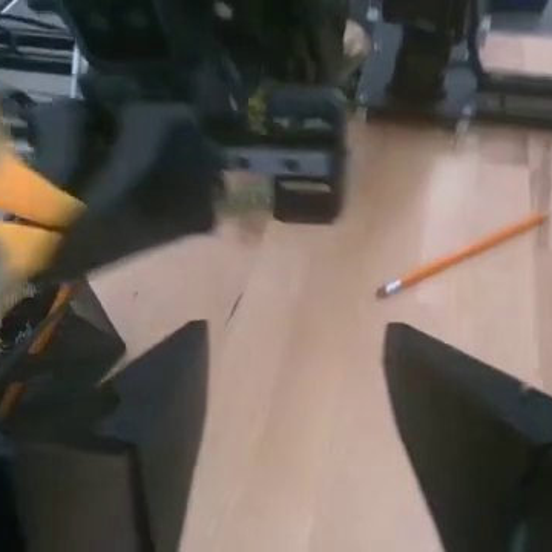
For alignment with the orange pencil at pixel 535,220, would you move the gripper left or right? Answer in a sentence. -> To bring the tool in line with the orange pencil at pixel 535,220, nudge it right.
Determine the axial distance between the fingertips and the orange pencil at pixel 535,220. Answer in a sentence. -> In the gripper's forward direction, the gap from the tips to the orange pencil at pixel 535,220 measures 34 centimetres.
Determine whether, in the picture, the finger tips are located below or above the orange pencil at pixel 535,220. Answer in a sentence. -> The finger tips appear below the orange pencil at pixel 535,220 in the picture.
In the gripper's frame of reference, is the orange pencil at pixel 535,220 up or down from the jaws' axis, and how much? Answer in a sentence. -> The gripper's vertical error to the orange pencil at pixel 535,220, expressed in its own frame, is 6 centimetres down.
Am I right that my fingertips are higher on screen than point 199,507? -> Yes.
